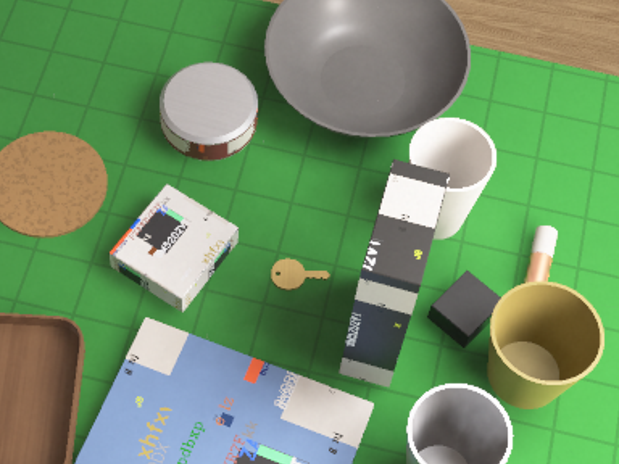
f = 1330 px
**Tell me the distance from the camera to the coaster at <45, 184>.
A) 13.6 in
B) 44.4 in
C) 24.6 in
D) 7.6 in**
B

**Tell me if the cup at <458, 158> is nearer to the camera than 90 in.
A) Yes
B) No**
A

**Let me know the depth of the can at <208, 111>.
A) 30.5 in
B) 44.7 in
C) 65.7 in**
B

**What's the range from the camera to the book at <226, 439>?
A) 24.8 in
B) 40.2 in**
B

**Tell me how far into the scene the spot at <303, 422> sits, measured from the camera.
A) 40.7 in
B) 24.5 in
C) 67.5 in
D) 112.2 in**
A

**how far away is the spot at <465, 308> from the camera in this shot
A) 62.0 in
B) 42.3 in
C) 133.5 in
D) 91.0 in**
B

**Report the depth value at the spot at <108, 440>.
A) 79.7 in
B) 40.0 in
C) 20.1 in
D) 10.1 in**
B

